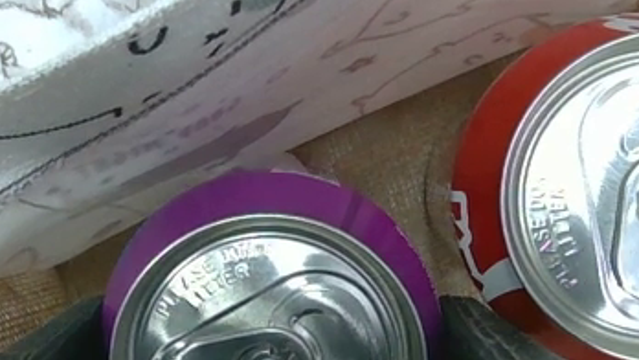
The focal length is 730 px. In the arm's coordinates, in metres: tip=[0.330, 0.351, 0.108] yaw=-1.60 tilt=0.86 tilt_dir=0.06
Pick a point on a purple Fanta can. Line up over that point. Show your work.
Purple Fanta can: pixel (274, 307)
Going straight down, the gripper lands at: (275, 308)
Error right in the image: about 0.004 m
Error up in the image: about 0.004 m
Image right, in the arm's axes = (cos(yaw), sin(yaw)) = (cos(-1.60), sin(-1.60)) = (-0.029, -1.000)
Image up, in the arm's axes = (-sin(yaw), cos(yaw)) = (1.000, -0.029)
Move = error right * image right + error up * image up = 0.004 * (-0.029, -1.000) + 0.004 * (1.000, -0.029) = (0.004, -0.004) m
Target = tip + move = (0.330, 0.351) + (0.004, -0.004) = (0.334, 0.347) m
Distance to move = sqrt(0.004^2 + (-0.004)^2) = 0.006 m
Lined up to begin with (within 0.02 m)? 0.006 < 0.02, so yes
